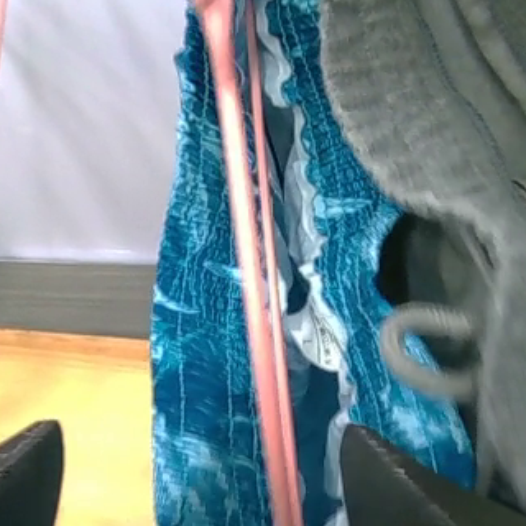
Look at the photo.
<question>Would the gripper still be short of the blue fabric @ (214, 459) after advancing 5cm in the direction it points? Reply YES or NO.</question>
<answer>NO.</answer>
